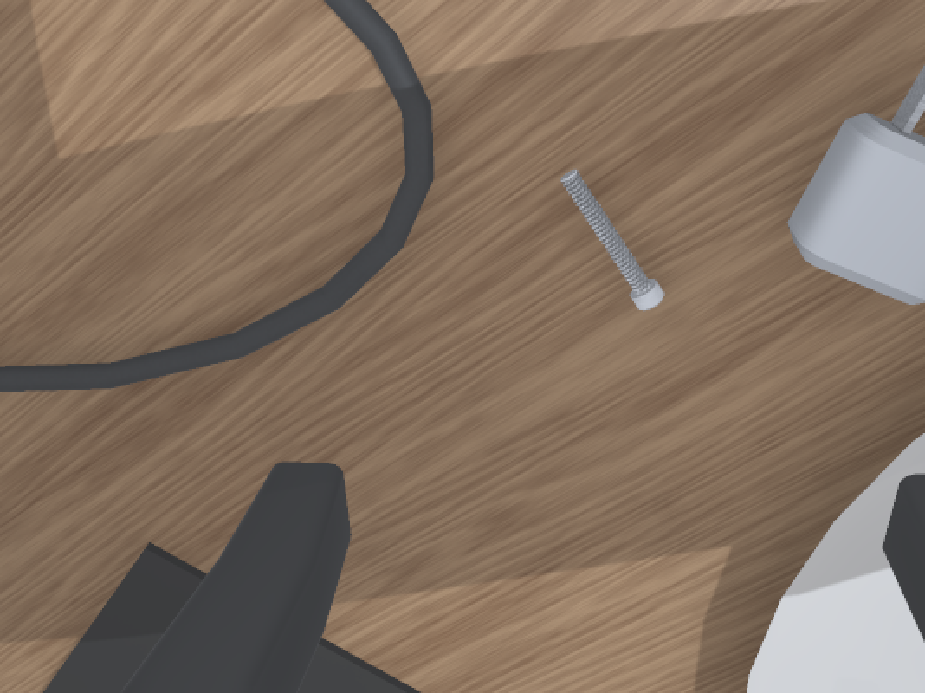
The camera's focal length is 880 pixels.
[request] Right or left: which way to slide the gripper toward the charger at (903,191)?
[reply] Right, as far as I can tell.
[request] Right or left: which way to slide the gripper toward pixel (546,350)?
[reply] Left, as far as I can tell.
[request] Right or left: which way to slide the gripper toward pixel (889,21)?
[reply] Right, as far as I can tell.
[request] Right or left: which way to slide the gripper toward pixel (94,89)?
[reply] Left, as far as I can tell.
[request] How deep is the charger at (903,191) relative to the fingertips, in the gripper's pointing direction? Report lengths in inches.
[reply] Around 2.0 in forward.
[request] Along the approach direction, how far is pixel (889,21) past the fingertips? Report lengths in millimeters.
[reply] Around 70 mm forward.
